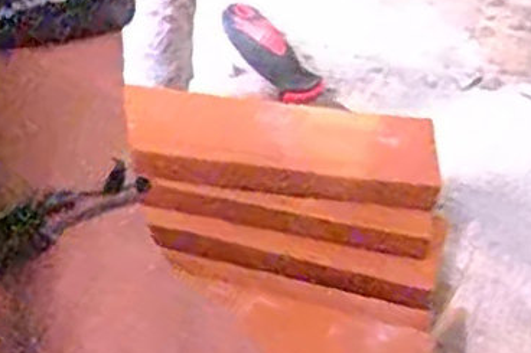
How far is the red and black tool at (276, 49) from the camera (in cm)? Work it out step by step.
Edge pixels: (225, 8), (315, 101)
Actual size parallel to the image plane ≈ 9.5 cm
Size in pixels = √((315 - 225)² + (101 - 8)²) = 129 px
Focal length ≈ 950 px
Distance = focal length × actual size / size in pixels = 950 × 9.5 / 129 = 70.0 cm
